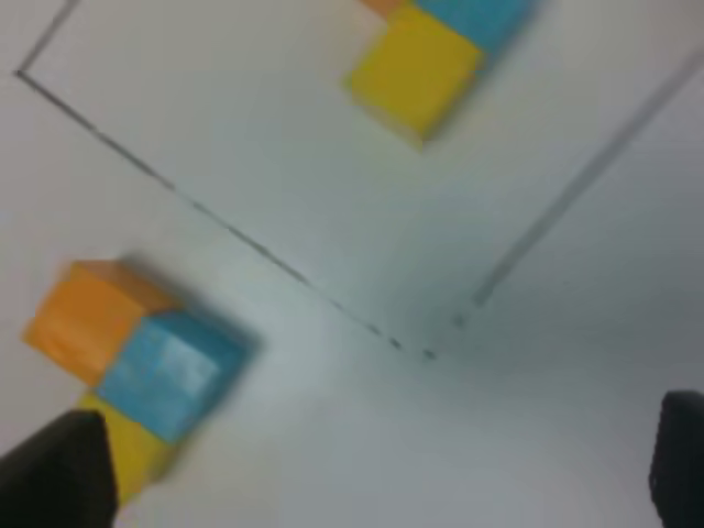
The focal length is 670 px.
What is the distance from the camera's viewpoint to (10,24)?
0.318 meters

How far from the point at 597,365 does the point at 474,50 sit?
14.6cm

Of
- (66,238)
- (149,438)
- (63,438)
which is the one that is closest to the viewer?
(63,438)

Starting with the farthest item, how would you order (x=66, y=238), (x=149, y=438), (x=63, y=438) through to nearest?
(x=66, y=238) → (x=149, y=438) → (x=63, y=438)

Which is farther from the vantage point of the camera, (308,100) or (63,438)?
(308,100)

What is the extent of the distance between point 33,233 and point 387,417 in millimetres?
189

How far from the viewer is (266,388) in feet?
1.014

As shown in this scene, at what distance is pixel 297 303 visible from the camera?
12.14 inches

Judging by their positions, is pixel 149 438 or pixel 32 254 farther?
pixel 32 254

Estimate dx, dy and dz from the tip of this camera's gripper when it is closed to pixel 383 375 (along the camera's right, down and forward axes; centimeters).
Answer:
(1.1, 2.1, 18.5)

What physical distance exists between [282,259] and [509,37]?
143mm

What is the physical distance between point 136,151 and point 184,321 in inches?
3.33

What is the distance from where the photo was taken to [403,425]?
305 mm

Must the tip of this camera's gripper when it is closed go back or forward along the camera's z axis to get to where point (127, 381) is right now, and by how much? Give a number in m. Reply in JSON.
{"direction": "forward", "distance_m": 0.152}

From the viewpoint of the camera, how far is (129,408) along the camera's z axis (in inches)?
10.69

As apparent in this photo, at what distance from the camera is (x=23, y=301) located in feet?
1.060

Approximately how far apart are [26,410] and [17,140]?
0.128m

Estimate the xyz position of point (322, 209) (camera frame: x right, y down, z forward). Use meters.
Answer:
(-0.015, -0.026, 0.308)

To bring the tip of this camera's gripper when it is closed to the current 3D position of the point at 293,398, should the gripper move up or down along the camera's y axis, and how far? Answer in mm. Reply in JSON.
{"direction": "down", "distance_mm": 32}

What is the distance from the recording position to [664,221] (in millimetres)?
297

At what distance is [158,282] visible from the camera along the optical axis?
312 millimetres

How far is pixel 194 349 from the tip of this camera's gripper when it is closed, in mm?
166

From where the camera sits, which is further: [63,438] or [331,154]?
[331,154]

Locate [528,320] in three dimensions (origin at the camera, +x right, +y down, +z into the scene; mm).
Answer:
(78, 25, 301)

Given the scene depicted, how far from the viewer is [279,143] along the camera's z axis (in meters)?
0.309

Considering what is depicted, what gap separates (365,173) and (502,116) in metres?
0.066

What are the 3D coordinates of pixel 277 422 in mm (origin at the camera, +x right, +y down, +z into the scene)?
(-35, 73, 309)
